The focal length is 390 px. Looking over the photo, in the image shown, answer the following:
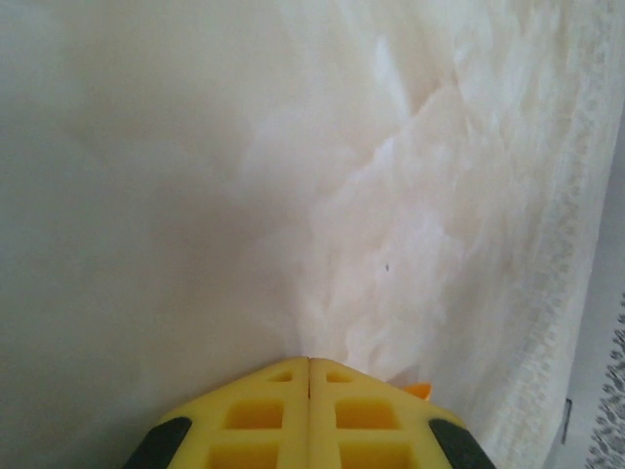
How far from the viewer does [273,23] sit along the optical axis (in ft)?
0.237

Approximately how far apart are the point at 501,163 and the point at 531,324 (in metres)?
0.173

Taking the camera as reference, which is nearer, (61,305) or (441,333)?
(61,305)

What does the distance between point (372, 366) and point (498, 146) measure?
0.115m

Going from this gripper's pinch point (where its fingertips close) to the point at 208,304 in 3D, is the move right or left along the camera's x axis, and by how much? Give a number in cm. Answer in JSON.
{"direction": "left", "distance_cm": 1.9}

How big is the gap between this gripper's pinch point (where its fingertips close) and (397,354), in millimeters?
53

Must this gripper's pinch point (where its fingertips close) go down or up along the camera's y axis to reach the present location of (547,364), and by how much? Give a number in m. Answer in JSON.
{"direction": "down", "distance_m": 0.094}

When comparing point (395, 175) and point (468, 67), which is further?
point (468, 67)

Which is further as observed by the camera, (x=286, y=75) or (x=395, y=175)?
(x=395, y=175)

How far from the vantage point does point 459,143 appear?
0.461ft

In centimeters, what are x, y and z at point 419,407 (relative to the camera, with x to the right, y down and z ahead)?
(2.0, 3.0, 6.8)

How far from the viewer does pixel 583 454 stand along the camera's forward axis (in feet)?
2.064

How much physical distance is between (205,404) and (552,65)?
0.801 ft

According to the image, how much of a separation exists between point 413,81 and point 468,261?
0.090 metres

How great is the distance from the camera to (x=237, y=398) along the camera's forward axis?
0.072 metres

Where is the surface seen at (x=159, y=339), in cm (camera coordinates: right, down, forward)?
(-2.6, 1.8, 6.7)

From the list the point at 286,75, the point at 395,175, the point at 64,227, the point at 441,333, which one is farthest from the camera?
the point at 441,333

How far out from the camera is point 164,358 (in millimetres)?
68

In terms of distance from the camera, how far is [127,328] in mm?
62

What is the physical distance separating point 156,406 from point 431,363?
4.81 inches

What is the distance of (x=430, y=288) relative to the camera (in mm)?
144

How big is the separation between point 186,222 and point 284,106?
0.031 metres

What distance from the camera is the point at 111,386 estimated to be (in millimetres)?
62

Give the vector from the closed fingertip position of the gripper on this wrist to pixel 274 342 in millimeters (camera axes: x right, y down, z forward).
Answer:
(-8, -10, -6)

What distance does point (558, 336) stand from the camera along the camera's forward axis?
401mm

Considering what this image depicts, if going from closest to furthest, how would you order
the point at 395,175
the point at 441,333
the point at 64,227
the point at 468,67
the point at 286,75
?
1. the point at 64,227
2. the point at 286,75
3. the point at 395,175
4. the point at 468,67
5. the point at 441,333

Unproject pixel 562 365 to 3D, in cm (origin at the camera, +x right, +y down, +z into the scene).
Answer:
(31.6, 15.8, 46.8)
